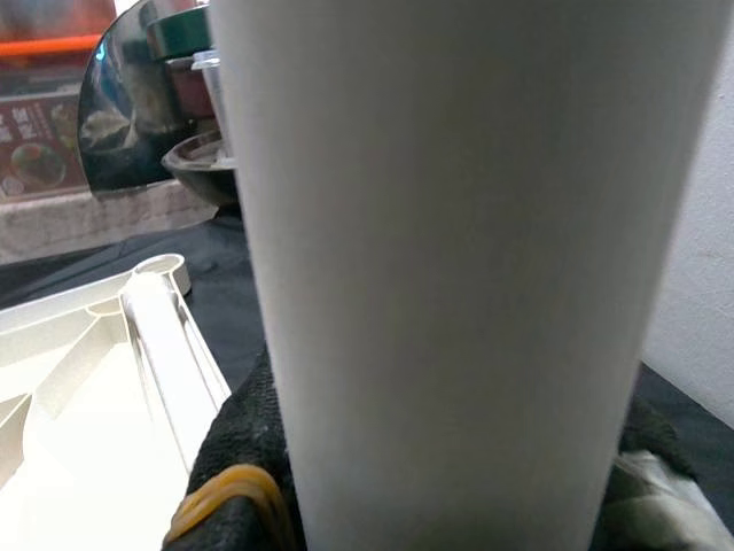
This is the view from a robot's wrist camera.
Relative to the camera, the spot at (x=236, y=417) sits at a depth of 68 mm.
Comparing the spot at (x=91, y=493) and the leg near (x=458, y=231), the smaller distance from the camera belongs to the leg near (x=458, y=231).
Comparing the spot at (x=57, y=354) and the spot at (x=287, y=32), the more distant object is the spot at (x=57, y=354).
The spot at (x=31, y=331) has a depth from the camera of 419 mm.
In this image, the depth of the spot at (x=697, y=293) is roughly 313 mm.
